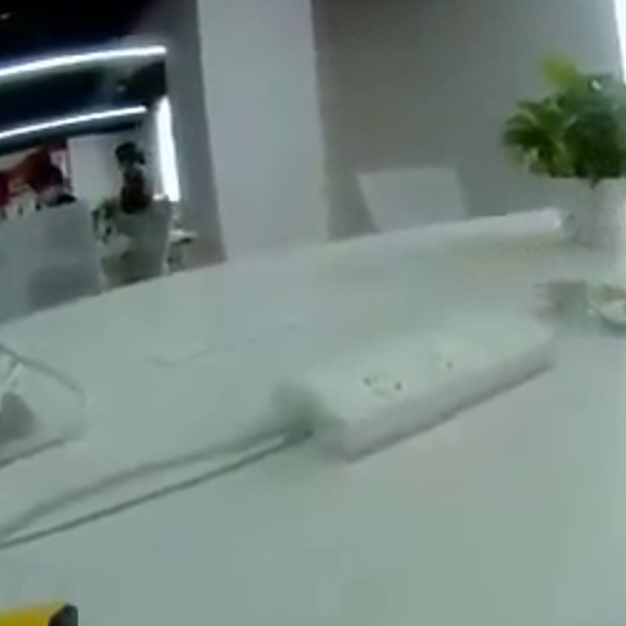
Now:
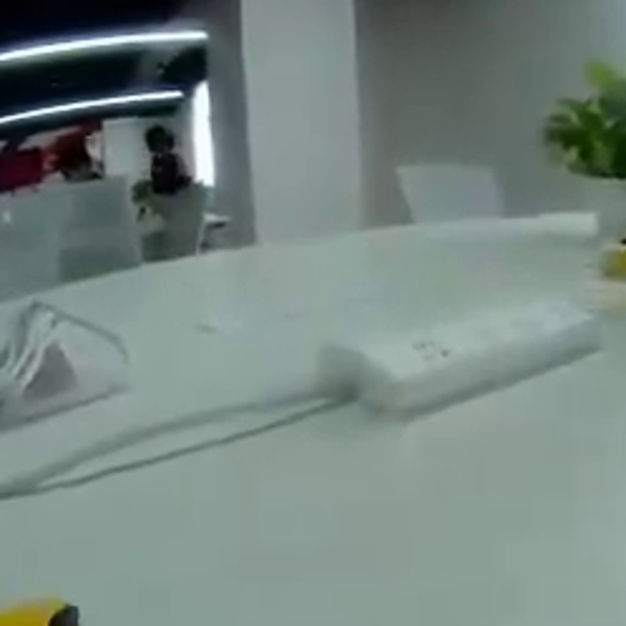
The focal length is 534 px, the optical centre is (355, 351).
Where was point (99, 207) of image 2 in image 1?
[61, 233]
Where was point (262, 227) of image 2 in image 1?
[229, 241]
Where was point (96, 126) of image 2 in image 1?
[61, 145]
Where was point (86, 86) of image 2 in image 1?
[48, 107]
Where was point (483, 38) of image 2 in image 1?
[442, 41]
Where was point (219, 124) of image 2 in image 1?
[182, 138]
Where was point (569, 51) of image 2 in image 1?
[528, 49]
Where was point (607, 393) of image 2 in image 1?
[565, 415]
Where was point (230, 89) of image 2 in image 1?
[190, 103]
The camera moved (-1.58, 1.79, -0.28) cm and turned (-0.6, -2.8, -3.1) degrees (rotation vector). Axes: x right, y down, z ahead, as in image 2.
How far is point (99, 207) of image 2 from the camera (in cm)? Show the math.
In image 1: (61, 233)
Lens distortion: too large to triangulate
Depth ≈ 105.1 cm
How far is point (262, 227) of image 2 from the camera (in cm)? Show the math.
In image 1: (229, 241)
Lens distortion: small
Corrected for the turn = (229, 241) rotated by (0.6, 2.8, 3.1) degrees = (262, 230)
Parallax in y = 230 - 227 = 3 px, too small to triangulate
Depth ≈ 303.3 cm
